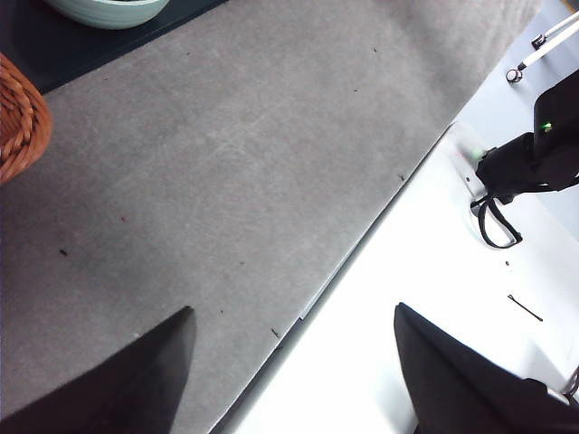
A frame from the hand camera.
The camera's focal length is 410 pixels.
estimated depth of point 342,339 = 13.6 inches
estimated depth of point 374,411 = 13.3 inches
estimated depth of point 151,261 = 11.5 inches
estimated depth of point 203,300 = 11.8 inches
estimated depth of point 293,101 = 15.8 inches
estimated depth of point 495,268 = 18.2 inches
